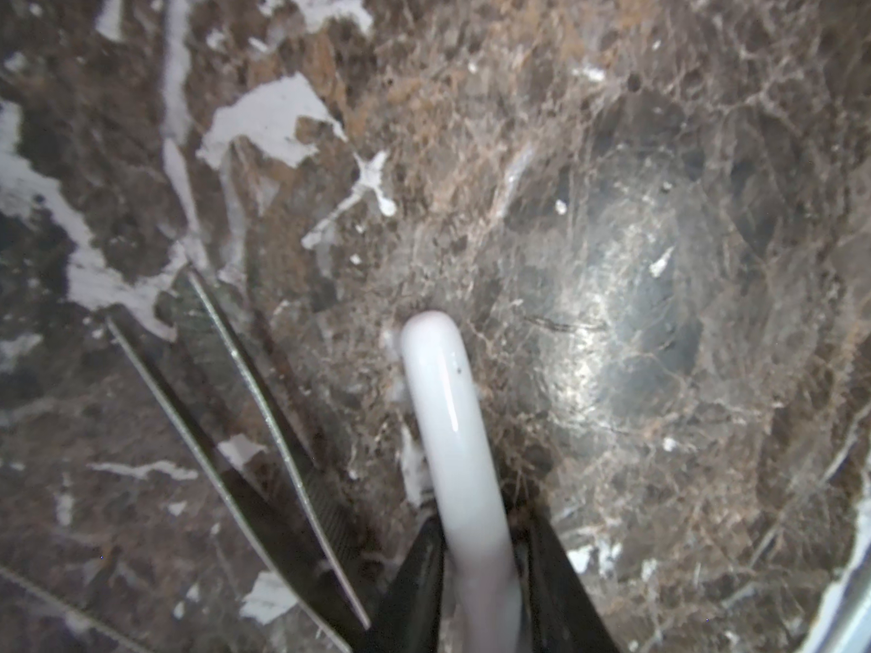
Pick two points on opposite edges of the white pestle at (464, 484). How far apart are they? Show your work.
Actual size ≈ 1.4 cm
Opposite edges: (434, 491), (496, 478)
Apparent size = √((496 − 434)² + (491 − 478)²) = 63 px
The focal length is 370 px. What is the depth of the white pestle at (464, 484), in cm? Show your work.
Depth = focal length × actual size / apparent size = 370 × 1.4 / 63 = 8.2 cm
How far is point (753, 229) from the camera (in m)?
0.085
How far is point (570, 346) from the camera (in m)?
0.089
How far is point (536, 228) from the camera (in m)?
0.083
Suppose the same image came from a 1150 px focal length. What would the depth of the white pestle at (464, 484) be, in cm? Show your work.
Depth = focal length × actual size / apparent size = 1150 × 1.4 / 63 = 25.6 cm
